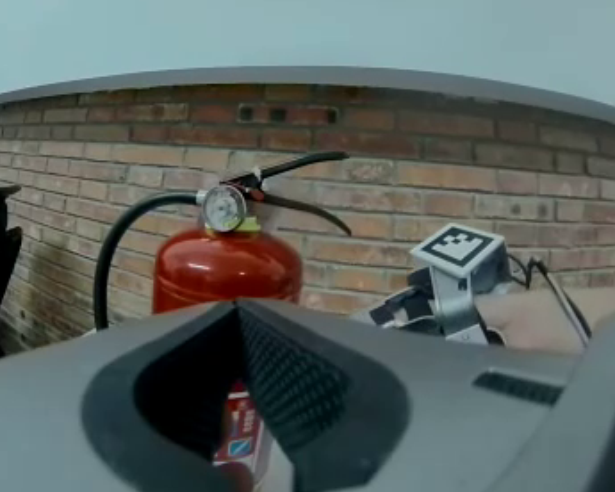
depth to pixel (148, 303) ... 65cm
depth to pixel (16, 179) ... 60cm
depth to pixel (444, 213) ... 60cm
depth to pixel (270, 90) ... 55cm
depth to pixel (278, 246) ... 23cm
